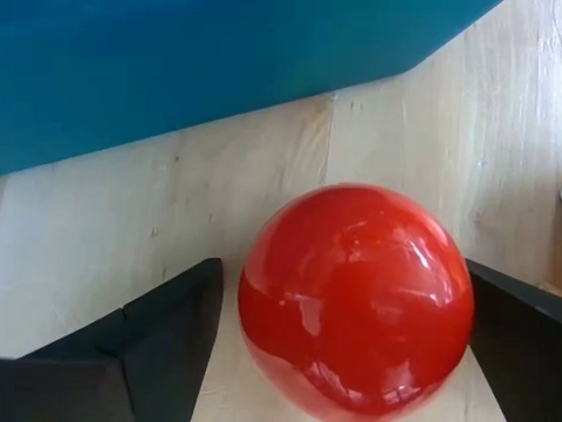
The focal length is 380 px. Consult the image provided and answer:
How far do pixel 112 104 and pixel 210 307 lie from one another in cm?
5.1

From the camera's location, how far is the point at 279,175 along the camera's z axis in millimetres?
118

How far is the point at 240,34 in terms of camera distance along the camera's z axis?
0.225 ft

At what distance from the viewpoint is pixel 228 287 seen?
11.3cm

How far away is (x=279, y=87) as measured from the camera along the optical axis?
0.102m

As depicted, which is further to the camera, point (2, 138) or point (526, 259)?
point (526, 259)

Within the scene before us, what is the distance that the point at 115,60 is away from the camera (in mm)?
66

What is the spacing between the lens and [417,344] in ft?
0.240

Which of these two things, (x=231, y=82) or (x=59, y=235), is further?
(x=59, y=235)

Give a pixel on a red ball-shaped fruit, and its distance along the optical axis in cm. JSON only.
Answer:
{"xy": [354, 300], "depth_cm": 7.3}

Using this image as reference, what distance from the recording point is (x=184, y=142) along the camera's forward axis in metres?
0.117

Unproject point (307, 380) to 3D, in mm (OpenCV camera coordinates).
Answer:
(6, 34, 78)

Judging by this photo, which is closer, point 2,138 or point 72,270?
point 2,138

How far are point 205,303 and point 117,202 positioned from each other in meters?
0.044

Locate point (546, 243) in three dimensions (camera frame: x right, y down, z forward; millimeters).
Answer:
(89, 11, 121)

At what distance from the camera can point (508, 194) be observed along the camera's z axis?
0.122 m

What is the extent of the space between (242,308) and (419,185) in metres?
0.070
